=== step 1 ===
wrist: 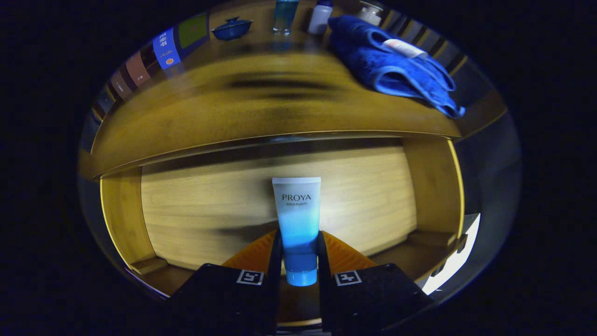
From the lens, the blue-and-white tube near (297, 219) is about 0.118 m away.
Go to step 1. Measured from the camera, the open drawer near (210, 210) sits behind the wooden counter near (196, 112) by 0.085 m.
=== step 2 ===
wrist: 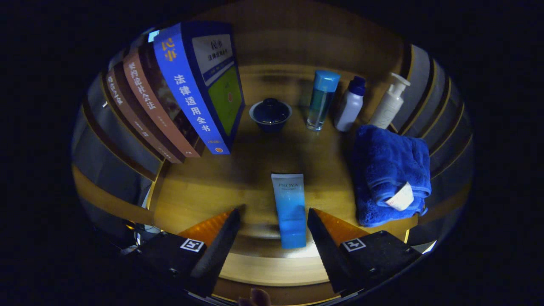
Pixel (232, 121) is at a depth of 0.235 m.
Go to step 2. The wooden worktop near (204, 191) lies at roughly 0.199 m from the camera.
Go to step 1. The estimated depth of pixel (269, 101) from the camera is 0.090 m.
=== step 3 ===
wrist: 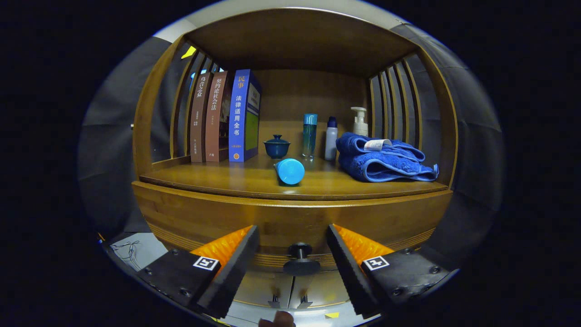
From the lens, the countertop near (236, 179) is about 0.185 m away.
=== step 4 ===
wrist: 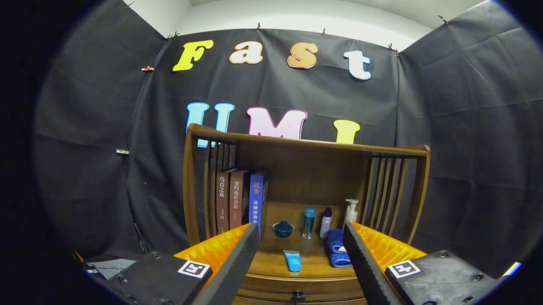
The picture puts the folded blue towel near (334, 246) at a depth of 0.413 m.
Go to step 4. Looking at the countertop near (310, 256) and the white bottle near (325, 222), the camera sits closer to the countertop.
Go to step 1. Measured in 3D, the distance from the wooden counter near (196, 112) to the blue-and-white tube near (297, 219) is 0.124 m.
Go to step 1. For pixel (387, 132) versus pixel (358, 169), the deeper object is pixel (358, 169).
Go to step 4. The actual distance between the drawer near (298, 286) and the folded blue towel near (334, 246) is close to 0.160 m.
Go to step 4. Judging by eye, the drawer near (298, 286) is 0.334 m from the camera.
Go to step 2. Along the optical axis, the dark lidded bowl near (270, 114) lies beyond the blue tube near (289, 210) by 0.063 m.
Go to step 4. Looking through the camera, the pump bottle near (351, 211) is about 0.569 m away.
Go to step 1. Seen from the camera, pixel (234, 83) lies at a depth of 0.092 m.
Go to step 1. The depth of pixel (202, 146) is 0.077 m.
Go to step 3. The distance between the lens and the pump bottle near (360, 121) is 0.376 m.
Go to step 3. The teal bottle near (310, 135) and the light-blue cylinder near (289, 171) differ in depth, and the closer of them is the light-blue cylinder.
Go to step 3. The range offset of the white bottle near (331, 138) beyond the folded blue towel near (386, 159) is 0.193 m.
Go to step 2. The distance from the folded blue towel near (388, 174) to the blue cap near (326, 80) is 0.165 m.
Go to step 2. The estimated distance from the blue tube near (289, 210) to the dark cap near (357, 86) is 0.242 m.
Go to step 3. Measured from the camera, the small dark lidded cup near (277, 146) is 0.362 m away.
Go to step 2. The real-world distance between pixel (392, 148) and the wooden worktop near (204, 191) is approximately 0.298 m.
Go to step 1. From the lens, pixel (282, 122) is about 0.087 m away.
